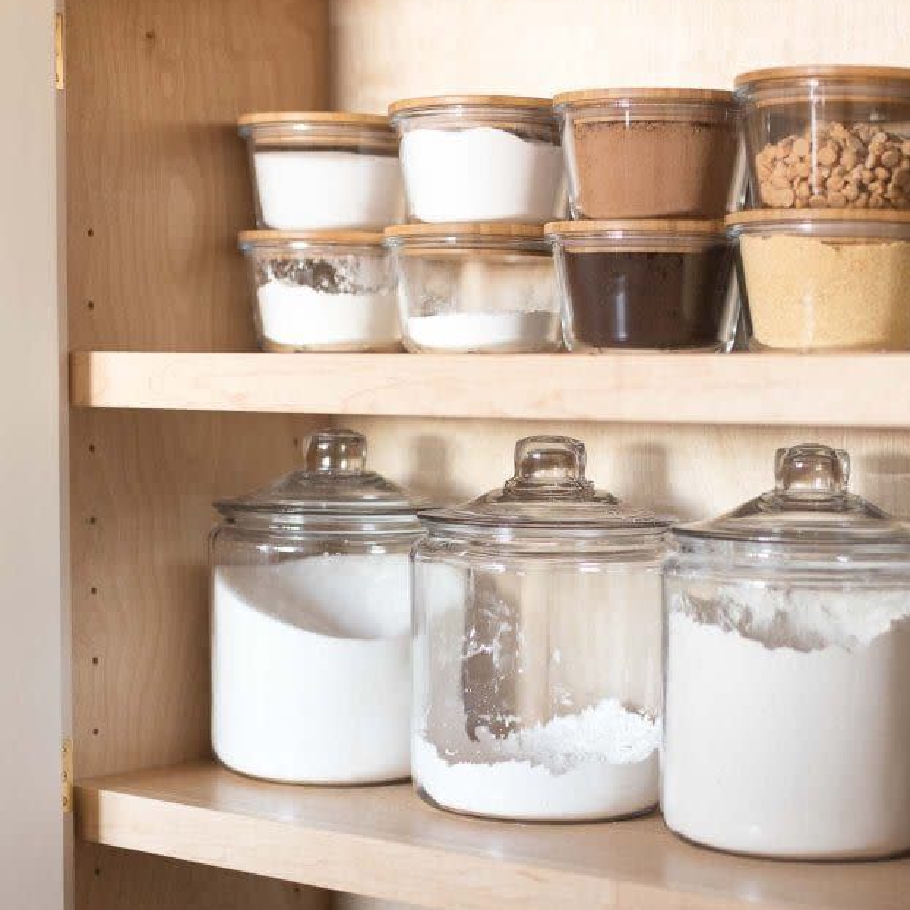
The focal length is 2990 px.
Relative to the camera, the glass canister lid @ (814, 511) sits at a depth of 76.1 inches.
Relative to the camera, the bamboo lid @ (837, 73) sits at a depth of 71.7 inches.
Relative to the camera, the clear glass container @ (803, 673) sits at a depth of 73.8 inches.
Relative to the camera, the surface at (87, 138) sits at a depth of 82.7 inches.
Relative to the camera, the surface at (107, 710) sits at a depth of 85.2 inches.
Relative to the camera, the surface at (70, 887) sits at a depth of 83.5 inches.
